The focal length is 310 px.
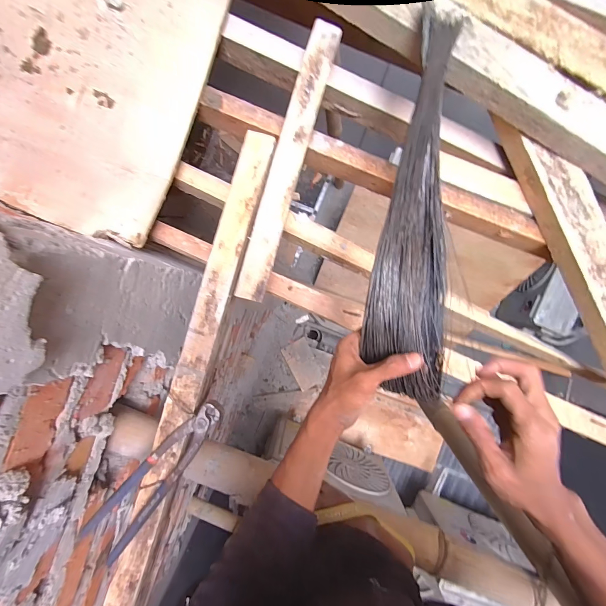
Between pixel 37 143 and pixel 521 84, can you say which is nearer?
pixel 521 84

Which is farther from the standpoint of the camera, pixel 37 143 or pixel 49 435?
pixel 37 143

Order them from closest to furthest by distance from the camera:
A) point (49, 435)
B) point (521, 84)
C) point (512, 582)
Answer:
point (49, 435) → point (521, 84) → point (512, 582)

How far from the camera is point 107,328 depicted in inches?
12.30

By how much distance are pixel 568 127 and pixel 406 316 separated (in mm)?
327

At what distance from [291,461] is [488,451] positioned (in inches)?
6.81

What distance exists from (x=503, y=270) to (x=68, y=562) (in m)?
2.163

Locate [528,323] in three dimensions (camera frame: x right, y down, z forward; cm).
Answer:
(144.7, 12.9, 200.3)

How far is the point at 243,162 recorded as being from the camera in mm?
397

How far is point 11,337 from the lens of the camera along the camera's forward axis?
0.188 metres

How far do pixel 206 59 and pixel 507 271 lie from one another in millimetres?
1961

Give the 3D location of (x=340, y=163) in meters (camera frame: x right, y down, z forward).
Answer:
(0.056, -0.205, 0.460)

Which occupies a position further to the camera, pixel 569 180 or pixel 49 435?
pixel 569 180

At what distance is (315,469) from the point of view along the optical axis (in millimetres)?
307

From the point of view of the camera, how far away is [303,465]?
30.4 cm

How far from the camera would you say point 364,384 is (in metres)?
0.292

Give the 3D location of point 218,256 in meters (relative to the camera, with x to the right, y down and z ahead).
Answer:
(-0.108, -0.059, 0.397)

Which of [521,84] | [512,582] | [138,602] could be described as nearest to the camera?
[521,84]

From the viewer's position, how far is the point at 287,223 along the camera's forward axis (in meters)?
0.472

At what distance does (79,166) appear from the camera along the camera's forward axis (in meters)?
0.429

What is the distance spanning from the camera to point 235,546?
0.280m

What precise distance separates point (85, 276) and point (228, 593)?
0.286 metres

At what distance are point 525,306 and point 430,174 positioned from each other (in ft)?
6.781
